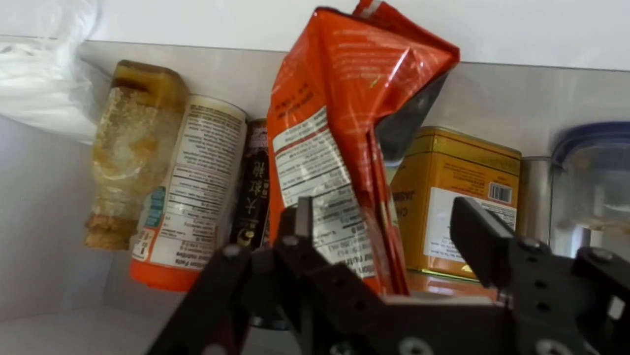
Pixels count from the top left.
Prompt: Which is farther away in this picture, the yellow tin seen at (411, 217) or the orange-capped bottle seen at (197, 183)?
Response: the orange-capped bottle

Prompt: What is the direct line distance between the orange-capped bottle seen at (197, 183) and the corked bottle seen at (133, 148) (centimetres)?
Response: 5.2 centimetres

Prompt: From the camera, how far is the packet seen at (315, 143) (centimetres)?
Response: 16.3 centimetres

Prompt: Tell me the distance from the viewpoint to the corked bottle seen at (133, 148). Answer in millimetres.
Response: 234 millimetres

